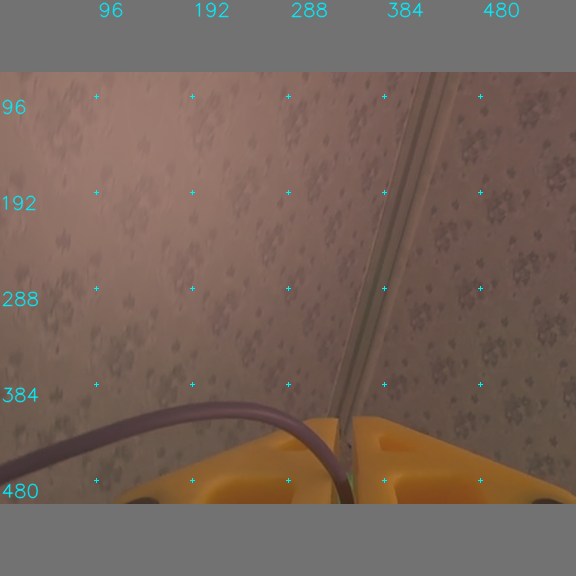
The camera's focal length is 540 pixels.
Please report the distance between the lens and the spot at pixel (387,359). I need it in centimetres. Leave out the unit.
84.3
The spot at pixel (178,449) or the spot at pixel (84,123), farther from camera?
spot at pixel (178,449)
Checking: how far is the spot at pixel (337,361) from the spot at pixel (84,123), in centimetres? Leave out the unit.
57.3
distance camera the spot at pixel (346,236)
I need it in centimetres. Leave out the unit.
69.0
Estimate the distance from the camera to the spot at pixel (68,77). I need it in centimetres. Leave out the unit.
32.9
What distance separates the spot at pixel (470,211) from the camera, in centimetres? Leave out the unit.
70.0
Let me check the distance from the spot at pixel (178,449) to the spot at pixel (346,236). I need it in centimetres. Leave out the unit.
32.0
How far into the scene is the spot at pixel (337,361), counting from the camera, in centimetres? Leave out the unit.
83.7
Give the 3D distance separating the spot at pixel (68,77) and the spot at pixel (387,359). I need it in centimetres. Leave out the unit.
63.8
